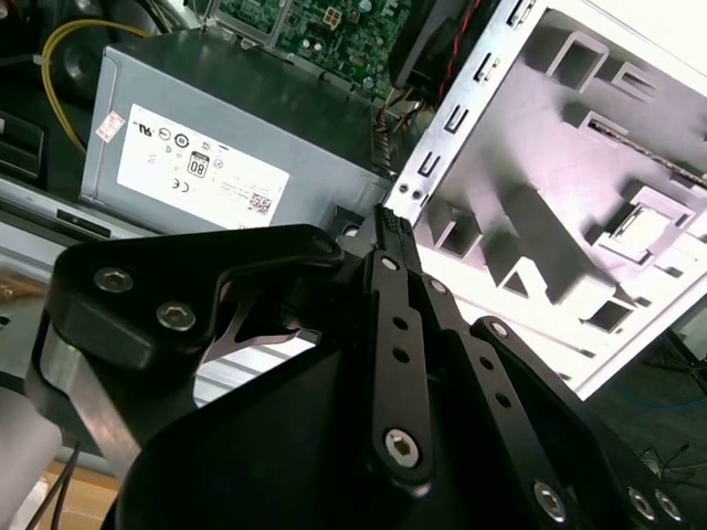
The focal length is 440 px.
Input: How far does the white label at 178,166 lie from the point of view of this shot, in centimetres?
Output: That's 21.3 centimetres.
